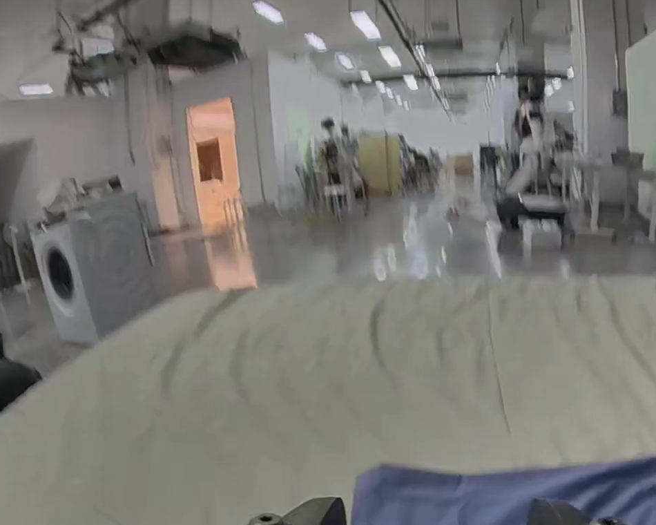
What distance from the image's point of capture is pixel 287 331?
731 mm

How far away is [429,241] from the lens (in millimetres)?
3766

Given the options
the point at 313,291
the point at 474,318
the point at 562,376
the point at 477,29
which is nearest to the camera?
the point at 562,376

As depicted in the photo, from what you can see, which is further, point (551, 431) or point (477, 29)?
point (477, 29)

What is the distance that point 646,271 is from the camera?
2.155 meters

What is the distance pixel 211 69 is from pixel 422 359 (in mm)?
7775

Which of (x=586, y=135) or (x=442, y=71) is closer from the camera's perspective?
(x=586, y=135)

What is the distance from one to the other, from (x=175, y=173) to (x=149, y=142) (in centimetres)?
84.9

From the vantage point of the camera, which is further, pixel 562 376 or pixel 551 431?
pixel 562 376

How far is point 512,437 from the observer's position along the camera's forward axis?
347 mm

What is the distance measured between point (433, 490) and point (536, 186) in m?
4.134

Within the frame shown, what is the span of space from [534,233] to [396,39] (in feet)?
17.713

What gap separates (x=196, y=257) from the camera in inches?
191.80

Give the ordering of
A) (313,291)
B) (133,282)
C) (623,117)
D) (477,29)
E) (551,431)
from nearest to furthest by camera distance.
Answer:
(551,431), (313,291), (133,282), (623,117), (477,29)

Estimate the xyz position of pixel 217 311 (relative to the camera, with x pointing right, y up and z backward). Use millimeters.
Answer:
(-261, -107, -913)

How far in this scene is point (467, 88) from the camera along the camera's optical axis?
6.359 m

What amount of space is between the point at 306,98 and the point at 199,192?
262.7 centimetres

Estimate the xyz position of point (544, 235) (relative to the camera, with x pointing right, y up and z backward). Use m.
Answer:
(1.804, 0.285, -2.991)

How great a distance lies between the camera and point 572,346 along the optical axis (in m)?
0.501

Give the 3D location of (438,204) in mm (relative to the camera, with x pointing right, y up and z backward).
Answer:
(1609, 889, -5693)

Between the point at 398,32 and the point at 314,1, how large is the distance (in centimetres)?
164.3

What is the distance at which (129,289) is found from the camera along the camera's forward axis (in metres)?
2.384

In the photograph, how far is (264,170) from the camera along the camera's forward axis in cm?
699.9
